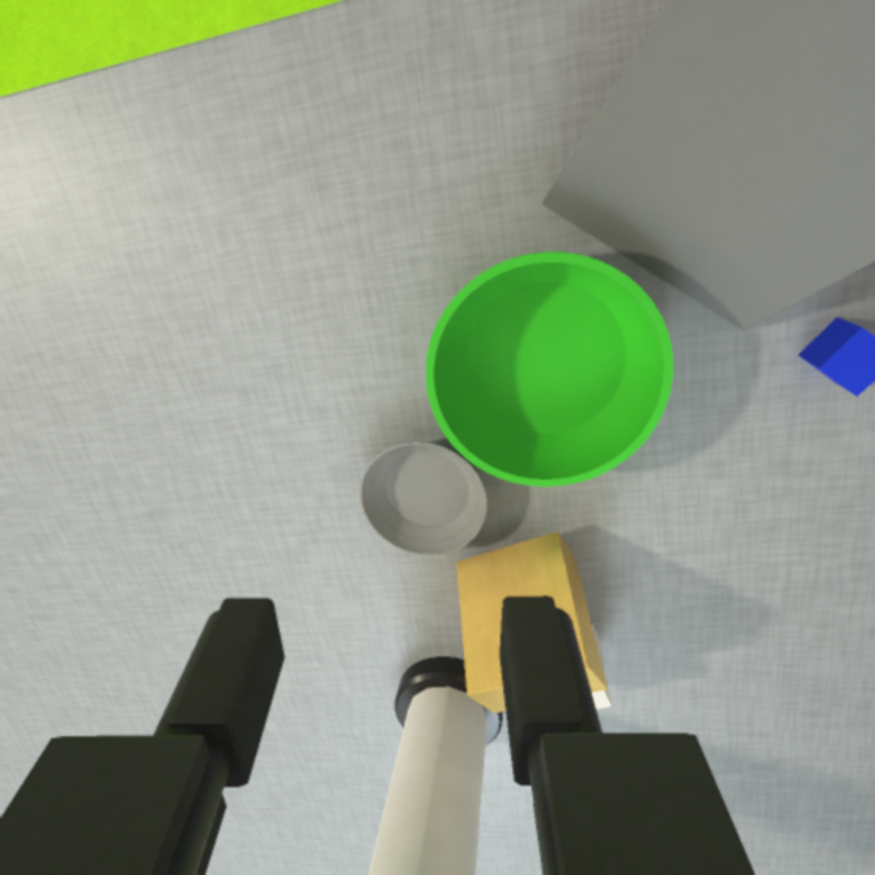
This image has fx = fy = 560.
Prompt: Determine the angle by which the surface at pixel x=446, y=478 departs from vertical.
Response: 90 deg

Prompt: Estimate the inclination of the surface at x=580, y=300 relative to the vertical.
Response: 90 deg

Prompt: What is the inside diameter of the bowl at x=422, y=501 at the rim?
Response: 8 centimeters

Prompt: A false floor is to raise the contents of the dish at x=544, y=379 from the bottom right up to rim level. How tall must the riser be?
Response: 4 centimeters

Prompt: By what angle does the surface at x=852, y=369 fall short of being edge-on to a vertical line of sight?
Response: 90 deg

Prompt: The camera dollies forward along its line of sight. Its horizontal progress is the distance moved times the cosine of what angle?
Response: 65 deg

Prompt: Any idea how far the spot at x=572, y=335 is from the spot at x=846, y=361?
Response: 14 centimeters

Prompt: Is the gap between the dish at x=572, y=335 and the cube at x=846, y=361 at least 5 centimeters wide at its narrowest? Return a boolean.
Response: true

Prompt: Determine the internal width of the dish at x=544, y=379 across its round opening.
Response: 12 centimeters

